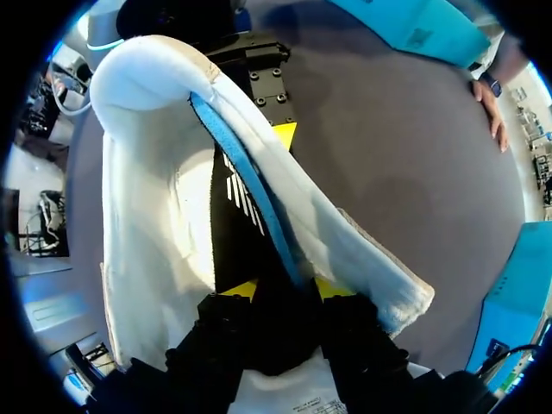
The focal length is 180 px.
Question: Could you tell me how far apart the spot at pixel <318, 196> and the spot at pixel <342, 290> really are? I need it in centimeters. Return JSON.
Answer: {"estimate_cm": 5.5}

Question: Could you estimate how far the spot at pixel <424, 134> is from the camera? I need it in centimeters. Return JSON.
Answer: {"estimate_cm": 14.1}

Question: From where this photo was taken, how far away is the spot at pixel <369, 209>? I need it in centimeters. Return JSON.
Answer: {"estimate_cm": 13.6}

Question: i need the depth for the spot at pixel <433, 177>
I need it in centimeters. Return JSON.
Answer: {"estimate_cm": 13.8}

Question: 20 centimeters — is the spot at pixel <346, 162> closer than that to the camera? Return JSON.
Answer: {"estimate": true}

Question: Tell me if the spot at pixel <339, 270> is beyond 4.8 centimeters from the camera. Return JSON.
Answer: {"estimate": true}

